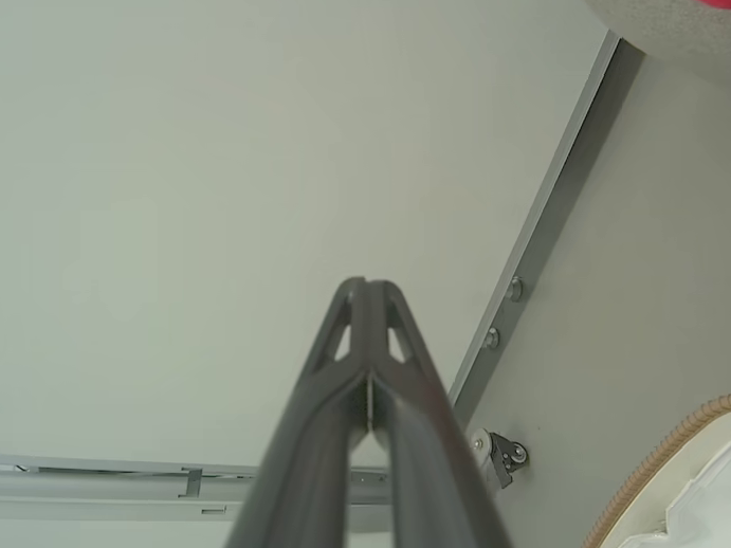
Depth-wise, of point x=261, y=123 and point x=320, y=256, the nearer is point x=261, y=123.
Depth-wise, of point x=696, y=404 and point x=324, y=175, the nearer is point x=696, y=404.
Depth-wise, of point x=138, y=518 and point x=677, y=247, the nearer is point x=677, y=247.
